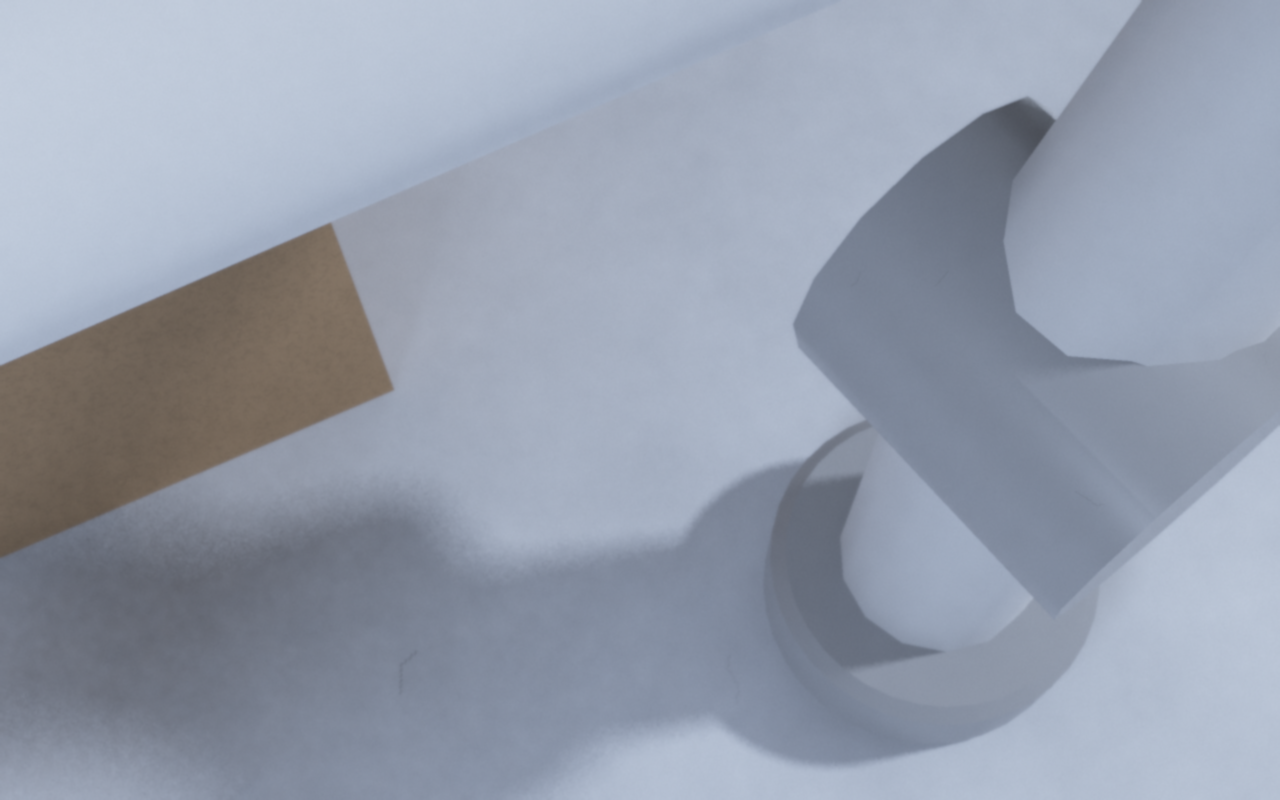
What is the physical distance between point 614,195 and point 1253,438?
0.893 feet

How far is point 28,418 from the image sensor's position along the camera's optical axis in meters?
0.40

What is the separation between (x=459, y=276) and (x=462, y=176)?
0.04 meters

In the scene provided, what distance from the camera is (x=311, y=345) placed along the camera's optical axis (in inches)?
17.03

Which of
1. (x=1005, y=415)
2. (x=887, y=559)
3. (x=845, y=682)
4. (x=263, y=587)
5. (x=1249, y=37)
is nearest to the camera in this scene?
(x=1249, y=37)

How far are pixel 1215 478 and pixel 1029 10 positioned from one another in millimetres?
286

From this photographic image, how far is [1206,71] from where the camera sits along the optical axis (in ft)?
0.76

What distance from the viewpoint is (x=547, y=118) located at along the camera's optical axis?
0.15 metres

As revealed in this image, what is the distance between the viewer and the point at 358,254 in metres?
0.50

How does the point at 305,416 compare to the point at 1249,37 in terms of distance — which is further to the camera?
the point at 305,416

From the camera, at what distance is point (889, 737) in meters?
0.43

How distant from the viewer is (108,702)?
441mm

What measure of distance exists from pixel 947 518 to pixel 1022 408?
6.1 cm

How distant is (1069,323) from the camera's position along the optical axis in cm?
26.5

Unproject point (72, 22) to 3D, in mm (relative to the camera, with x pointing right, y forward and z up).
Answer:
(-48, 128, 32)

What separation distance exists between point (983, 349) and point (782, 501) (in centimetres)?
16.4

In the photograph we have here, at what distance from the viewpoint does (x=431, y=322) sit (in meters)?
0.49

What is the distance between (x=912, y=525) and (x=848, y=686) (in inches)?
3.26

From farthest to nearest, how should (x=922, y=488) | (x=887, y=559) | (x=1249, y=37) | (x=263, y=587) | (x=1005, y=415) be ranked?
(x=263, y=587) > (x=887, y=559) > (x=922, y=488) > (x=1005, y=415) > (x=1249, y=37)

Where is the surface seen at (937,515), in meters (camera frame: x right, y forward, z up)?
(0.065, 0.329, -0.025)

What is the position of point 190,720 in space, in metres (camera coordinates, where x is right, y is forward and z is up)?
(-0.130, 0.439, -0.093)

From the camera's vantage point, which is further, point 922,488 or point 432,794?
point 432,794

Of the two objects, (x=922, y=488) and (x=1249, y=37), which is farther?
(x=922, y=488)
